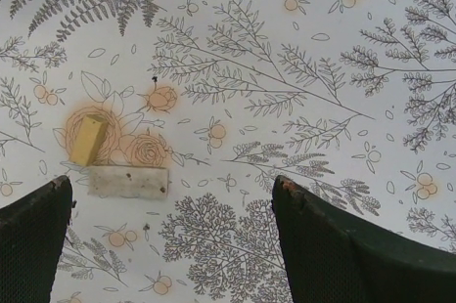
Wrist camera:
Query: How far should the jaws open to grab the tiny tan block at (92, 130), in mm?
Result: about 16 mm
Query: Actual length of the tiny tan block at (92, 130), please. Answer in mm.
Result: about 34 mm
